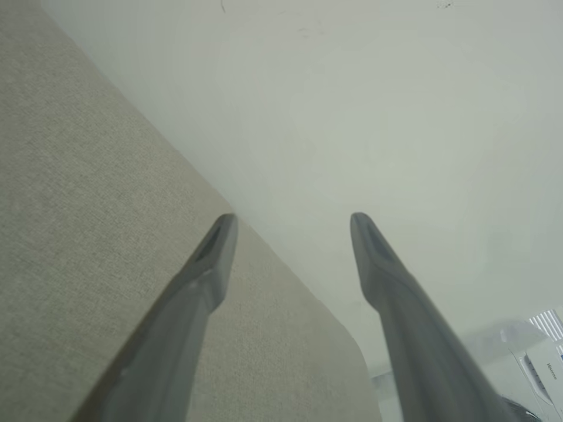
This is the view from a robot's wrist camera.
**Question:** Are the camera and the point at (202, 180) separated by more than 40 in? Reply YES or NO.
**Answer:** NO

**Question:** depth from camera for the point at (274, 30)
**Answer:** 0.49 m

